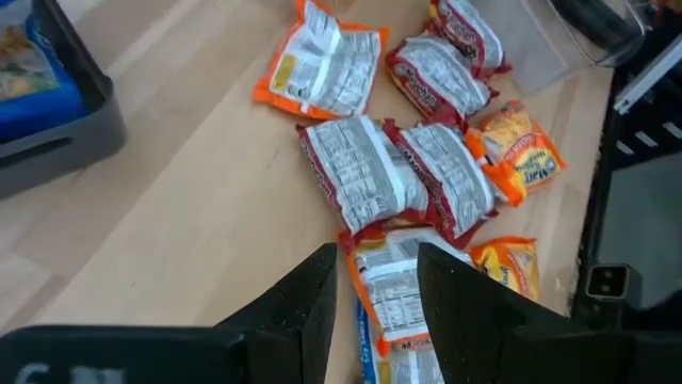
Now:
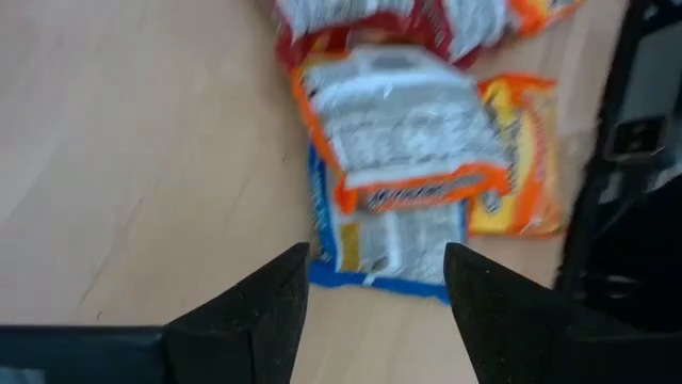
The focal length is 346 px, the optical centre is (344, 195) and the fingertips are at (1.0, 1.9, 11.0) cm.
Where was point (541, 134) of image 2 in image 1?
[525, 286]
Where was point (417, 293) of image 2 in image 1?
out of view
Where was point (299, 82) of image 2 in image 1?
[353, 260]
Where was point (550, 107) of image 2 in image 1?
[531, 262]
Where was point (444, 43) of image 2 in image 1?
[449, 227]
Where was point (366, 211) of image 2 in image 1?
[396, 353]
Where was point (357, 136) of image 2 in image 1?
[391, 303]
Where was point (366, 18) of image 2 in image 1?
[397, 214]
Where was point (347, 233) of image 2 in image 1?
[383, 368]
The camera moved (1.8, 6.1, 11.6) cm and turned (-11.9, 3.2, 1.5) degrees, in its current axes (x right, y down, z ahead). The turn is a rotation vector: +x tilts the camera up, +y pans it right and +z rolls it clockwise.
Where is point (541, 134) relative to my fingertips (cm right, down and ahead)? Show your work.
Match in image 1: (525, 286)
Lens distortion: small
Corrected for the turn = (525, 286) rotated by (11.9, -3.2, -1.5) degrees = (497, 207)
Shift in y = 207 - 134 = 73 px
Pixels from centre = 207 - 195 = 12 px
Depth = (focal length * move down - pixels from centre * move ahead) / shift = (346 * 6.1 - 12 * 11.6) / 73 = (2110.6 - 139.2) / 73 = 1971.4 / 73 = 27.0 cm
Right of the camera ≈ 15.6 cm
Down from the camera ≈ -4.8 cm
Offset = (right, down, depth) - fingertips = (15.6, -4.8, 27.0) - (1.0, 1.9, 11.0) = (14.6, -6.7, 16.0) cm
Between the fingers? no
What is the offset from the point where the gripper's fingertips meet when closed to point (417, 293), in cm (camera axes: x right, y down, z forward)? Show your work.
Match in image 1: out of view, so can't triangulate
Depth ≈ 25.1 cm
Right of the camera = (x - centre x) * depth / focal length = (417 - 344) * 25.1 / 346 = 5.3 cm
Down from the camera = (y - centre y) * depth / focal length = (293 - 195) * 25.1 / 346 = 7.1 cm
Offset = (right, down, depth) - fingertips = (5.3, 7.1, 25.1) - (1.0, 1.9, 11.0) = (4.3, 5.2, 14.1) cm
Between the fingers? no
